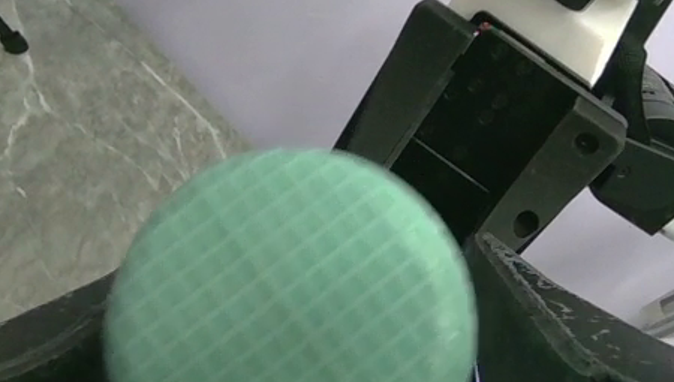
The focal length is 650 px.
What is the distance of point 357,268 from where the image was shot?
0.217ft

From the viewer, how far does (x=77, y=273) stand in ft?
1.50

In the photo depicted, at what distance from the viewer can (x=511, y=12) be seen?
0.699 feet

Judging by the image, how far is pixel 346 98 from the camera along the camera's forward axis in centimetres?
70.0

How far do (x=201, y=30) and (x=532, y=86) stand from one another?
0.55 metres

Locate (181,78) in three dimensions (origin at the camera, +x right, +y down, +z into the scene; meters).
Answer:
(-0.160, -0.117, 0.674)

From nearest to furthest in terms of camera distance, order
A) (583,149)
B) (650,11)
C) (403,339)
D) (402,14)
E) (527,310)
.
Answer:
(403,339) < (527,310) < (583,149) < (650,11) < (402,14)

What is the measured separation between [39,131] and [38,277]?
126mm

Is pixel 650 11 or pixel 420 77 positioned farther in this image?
pixel 650 11

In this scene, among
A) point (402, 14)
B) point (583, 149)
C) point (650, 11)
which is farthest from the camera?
point (402, 14)

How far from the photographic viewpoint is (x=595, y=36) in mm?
209

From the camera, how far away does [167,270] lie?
0.220ft

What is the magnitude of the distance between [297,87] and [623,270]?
1.406 ft

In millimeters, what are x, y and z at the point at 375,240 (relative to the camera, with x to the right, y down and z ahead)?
(4, 5, 67)

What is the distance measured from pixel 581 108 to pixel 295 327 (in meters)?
0.17

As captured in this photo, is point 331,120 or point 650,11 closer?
point 650,11

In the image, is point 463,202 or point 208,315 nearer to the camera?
point 208,315

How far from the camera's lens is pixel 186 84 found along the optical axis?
0.68m

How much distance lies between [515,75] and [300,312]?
16.9cm

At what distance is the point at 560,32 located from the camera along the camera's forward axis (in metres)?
0.21

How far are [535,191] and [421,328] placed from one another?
159 millimetres

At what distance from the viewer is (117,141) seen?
0.56 metres

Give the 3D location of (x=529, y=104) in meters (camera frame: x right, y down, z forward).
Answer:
(0.065, -0.030, 0.216)
